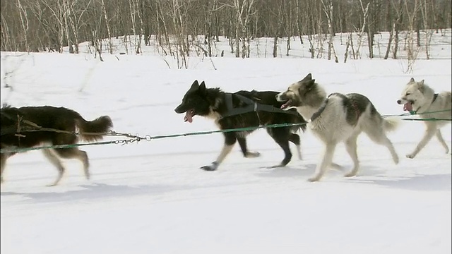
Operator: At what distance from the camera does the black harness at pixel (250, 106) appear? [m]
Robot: 4.54 metres
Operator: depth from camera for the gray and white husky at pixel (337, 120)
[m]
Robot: 4.26 metres
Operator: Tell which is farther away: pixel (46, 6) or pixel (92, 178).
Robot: Pixel (92, 178)
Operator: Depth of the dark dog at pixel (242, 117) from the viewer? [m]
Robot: 4.57 metres
